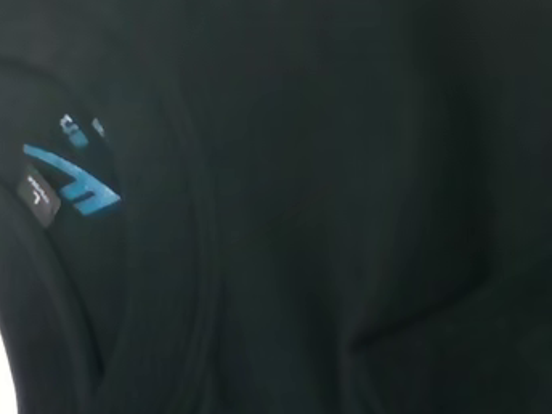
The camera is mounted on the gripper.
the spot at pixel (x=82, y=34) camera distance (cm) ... 32.5
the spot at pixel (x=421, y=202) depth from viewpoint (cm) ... 25.4
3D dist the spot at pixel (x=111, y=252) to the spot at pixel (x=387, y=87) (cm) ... 10.3
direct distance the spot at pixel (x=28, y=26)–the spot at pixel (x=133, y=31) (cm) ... 4.1
